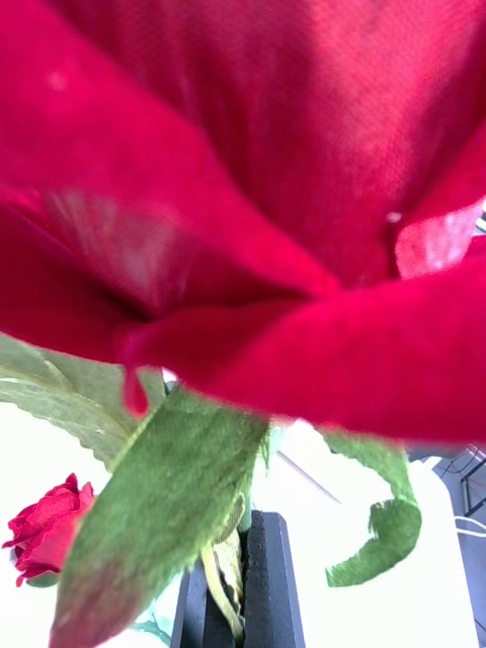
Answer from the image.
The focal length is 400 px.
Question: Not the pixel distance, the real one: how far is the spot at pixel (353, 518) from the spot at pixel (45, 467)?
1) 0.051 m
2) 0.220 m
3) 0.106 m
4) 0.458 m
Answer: 4

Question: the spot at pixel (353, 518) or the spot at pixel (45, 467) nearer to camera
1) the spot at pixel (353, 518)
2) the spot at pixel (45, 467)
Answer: 2

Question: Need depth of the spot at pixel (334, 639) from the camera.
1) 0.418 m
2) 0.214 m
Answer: 1

